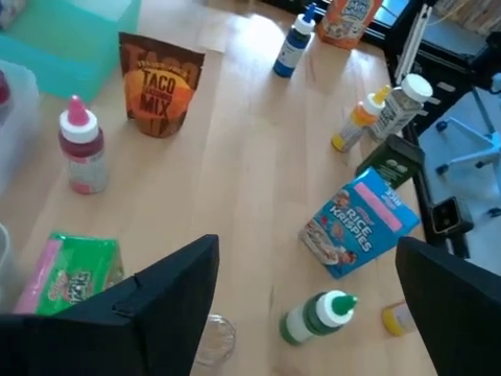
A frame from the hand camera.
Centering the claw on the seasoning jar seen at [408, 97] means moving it 181 mm right and 17 mm up.
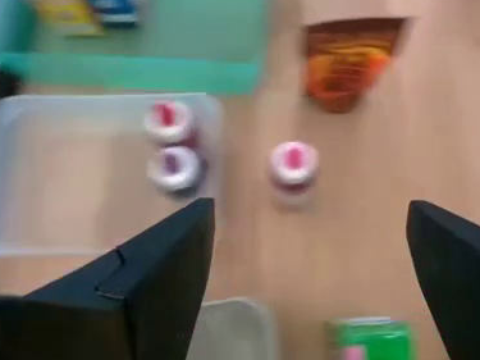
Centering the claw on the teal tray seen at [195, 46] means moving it 90 mm left and 5 mm up.
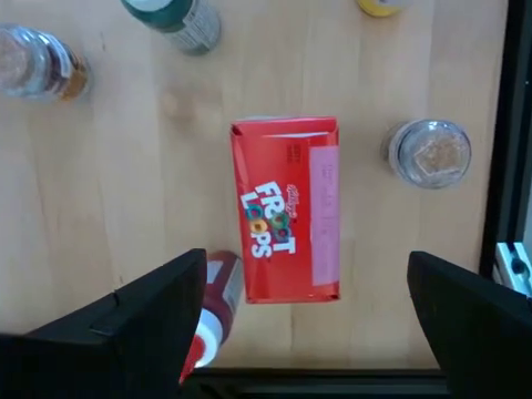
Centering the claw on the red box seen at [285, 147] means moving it 6 mm left and 29 mm up.
